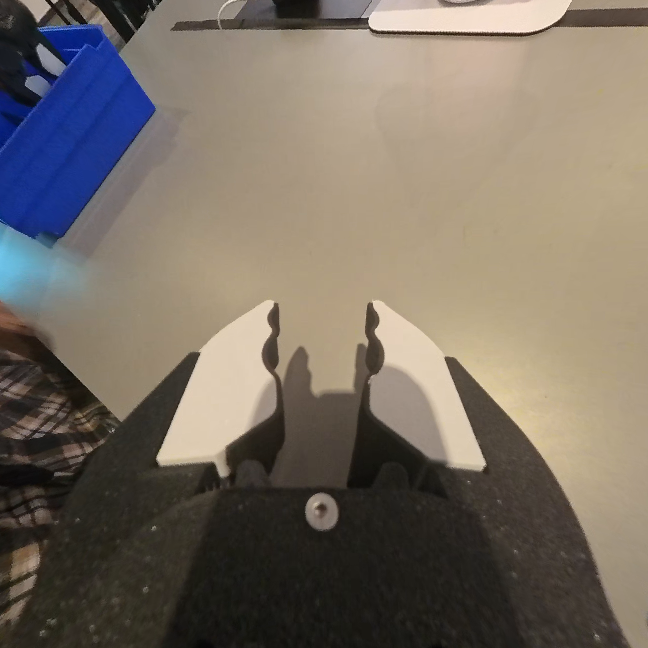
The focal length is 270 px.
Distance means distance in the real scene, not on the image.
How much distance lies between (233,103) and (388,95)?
0.765 feet

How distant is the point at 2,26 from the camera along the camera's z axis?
31.0 cm

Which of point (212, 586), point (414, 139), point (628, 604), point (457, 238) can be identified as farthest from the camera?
point (414, 139)

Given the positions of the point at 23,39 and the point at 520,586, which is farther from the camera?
the point at 23,39

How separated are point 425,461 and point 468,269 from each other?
21.4 centimetres

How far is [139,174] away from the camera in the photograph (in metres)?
0.414

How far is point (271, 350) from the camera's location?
0.098 metres

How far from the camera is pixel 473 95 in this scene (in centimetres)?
28.6

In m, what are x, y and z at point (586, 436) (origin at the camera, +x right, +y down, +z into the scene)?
(0.172, 0.074, 0.178)

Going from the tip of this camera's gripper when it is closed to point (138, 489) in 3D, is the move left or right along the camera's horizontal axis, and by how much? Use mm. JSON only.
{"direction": "left", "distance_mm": 38}

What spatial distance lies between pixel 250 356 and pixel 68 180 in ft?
1.689

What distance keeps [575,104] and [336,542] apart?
0.390 metres

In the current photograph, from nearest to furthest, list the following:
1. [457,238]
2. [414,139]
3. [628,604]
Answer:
[628,604]
[457,238]
[414,139]

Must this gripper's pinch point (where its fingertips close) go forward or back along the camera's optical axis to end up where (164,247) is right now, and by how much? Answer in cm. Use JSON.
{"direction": "forward", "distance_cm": 20.6}

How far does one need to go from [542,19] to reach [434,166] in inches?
7.87

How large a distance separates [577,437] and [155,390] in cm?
24.5

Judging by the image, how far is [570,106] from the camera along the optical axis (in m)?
0.251

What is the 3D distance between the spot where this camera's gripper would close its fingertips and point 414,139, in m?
0.257

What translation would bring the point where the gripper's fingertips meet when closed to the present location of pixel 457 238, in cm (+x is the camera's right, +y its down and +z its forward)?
(12.0, -6.7, 10.0)

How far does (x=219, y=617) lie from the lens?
3.8 centimetres

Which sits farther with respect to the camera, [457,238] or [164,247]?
[164,247]

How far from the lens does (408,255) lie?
0.252 metres

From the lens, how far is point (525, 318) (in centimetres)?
21.0

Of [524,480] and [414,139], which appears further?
[414,139]

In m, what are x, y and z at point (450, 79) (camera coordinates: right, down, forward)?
(0.140, -0.272, 0.302)

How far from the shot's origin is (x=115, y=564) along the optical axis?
43 millimetres

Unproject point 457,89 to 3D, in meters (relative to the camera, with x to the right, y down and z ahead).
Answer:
(0.144, -0.254, 0.294)
